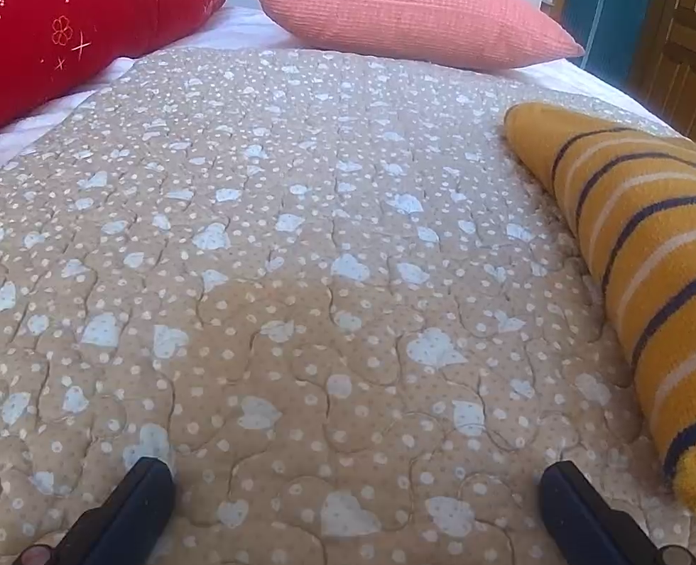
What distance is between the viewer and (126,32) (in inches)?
17.16

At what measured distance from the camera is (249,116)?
277 mm

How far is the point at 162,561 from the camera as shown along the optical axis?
2.99 inches

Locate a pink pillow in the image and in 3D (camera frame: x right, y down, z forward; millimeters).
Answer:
(412,8), at (65, -294, 396)

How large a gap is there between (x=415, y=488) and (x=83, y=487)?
85mm

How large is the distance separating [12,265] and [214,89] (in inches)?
9.08

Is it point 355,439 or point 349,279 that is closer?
point 355,439

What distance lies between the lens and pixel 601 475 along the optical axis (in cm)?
10.2

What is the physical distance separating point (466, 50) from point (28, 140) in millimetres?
436

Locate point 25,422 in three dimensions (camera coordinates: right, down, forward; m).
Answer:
(-0.093, 0.037, 0.095)

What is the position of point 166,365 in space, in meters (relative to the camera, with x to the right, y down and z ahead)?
(-0.053, 0.023, 0.119)

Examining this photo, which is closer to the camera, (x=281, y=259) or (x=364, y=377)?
(x=364, y=377)

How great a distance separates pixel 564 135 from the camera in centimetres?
20.8

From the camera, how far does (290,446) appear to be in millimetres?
104

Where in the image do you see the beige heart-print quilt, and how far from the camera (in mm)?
[290, 285], 152 mm

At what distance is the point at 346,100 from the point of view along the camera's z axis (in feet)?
1.050

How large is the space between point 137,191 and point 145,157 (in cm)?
4.1

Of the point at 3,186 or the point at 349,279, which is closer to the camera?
the point at 349,279

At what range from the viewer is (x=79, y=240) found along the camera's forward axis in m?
0.161
